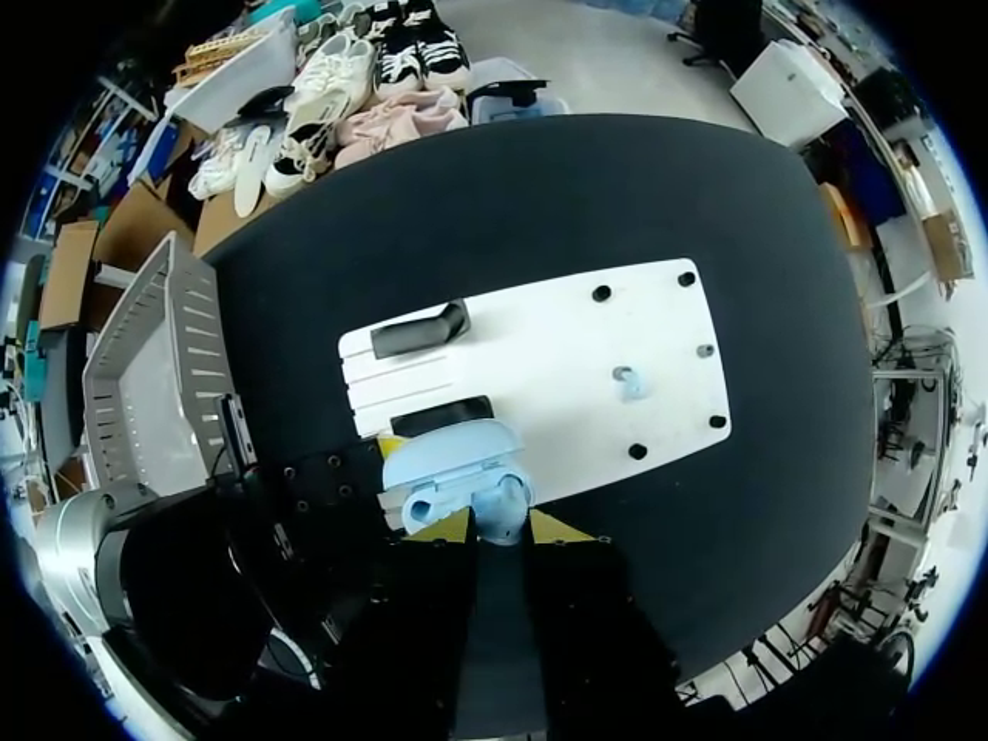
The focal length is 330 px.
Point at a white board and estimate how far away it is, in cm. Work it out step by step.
Location: (544, 348)
Endpoints: (514, 287), (561, 496)
Span in pixels = √((561 - 514)² + (496 - 287)²) = 214 px
Real span ≈ 15.8 cm
Distance = focal length · real span / span in pixels = 330 · 15.8 / 214 = 24.4 cm
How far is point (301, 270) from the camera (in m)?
0.234
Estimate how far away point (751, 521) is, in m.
0.245
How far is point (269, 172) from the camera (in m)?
0.401
